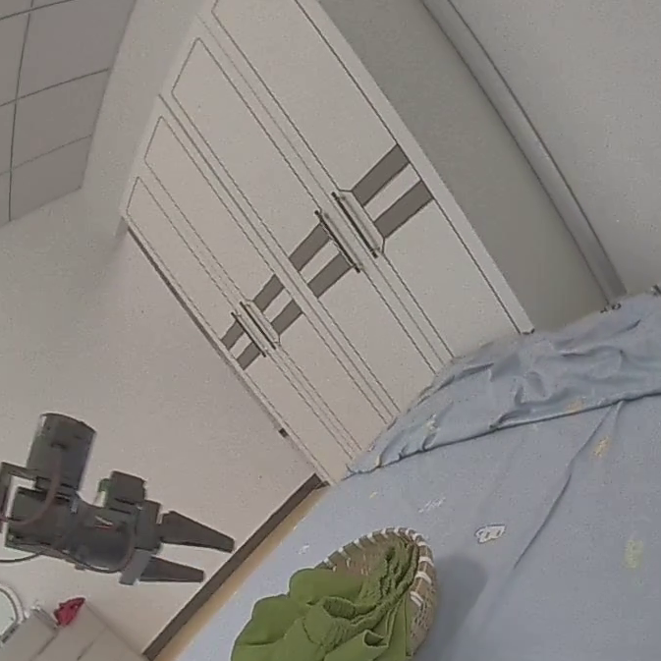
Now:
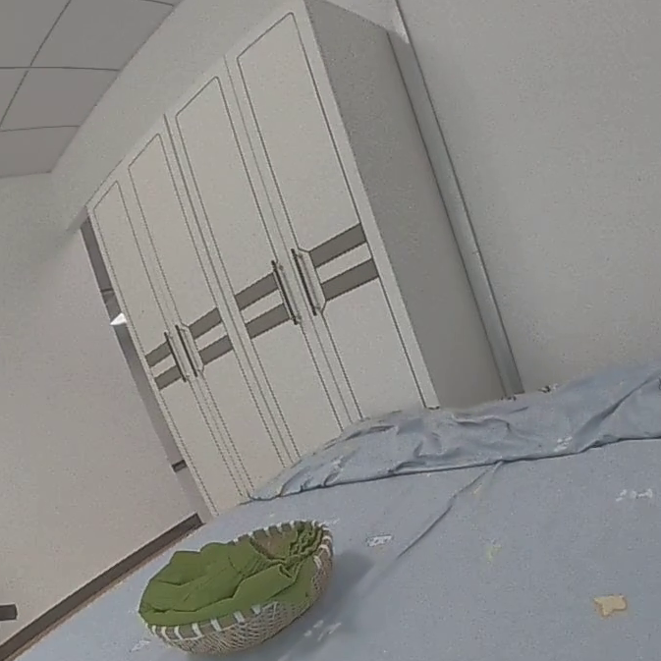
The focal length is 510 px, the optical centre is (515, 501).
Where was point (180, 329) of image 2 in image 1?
[245, 305]
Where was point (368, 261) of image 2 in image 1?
[418, 184]
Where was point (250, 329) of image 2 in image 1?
[314, 288]
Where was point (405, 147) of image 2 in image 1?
[427, 47]
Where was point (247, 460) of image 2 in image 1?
[346, 421]
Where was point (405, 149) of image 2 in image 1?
[427, 50]
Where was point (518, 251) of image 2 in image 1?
[586, 132]
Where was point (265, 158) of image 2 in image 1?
[276, 105]
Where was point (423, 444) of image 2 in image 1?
[524, 388]
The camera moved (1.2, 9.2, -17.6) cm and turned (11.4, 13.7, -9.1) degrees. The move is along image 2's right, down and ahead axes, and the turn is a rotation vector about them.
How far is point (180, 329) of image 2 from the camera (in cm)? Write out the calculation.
Match in image 1: (245, 305)
Lens distortion: too large to triangulate
Estimated depth ≈ 194.9 cm
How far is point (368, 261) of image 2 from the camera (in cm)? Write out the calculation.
Match in image 1: (418, 184)
Lens distortion: too large to triangulate
Estimated depth ≈ 150.7 cm
